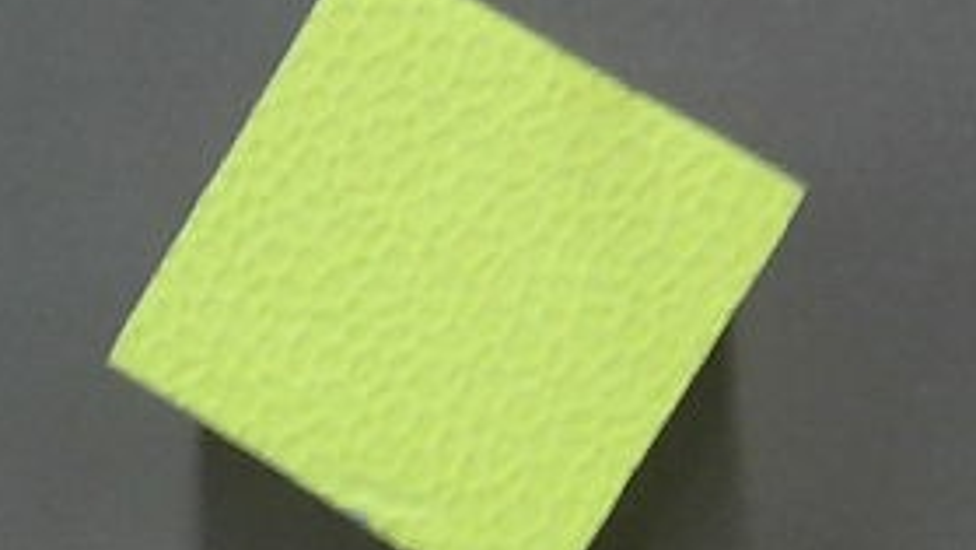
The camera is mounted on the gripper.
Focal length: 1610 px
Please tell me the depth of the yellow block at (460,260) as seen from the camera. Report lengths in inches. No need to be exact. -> The yellow block at (460,260) sits about 7 in away.
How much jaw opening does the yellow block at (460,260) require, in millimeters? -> 58 mm wide.
